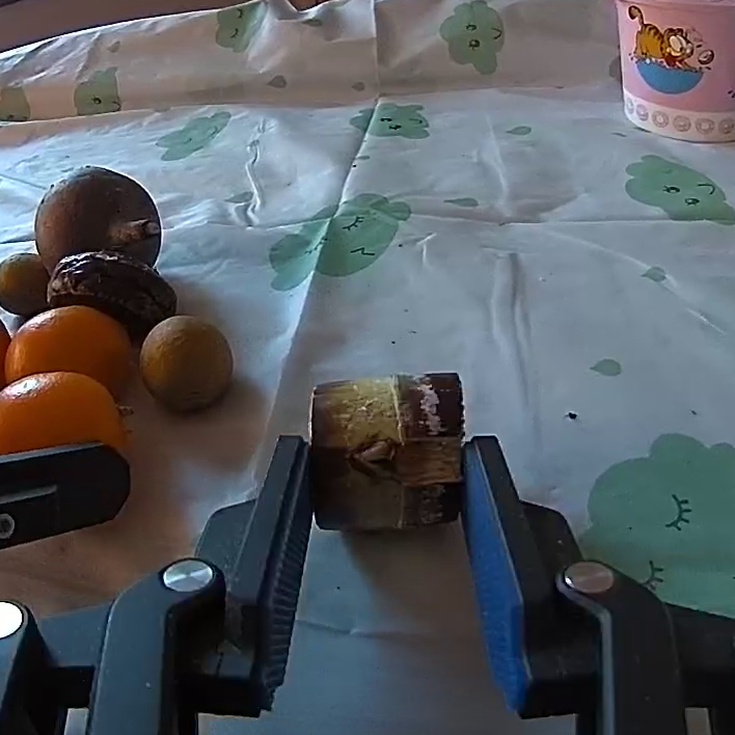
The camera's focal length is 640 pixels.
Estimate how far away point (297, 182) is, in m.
0.291
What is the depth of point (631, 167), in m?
0.281
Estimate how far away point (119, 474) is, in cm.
12.7
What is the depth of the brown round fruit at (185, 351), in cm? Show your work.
Physical size ≈ 2.6 cm
Edge pixels: (185, 316), (185, 412)
Apparent size = 412 − 316 = 96 px
Distance from the camera = focal length × physical size ÷ apparent size = 640 × 2.6 ÷ 96 = 17.3 cm
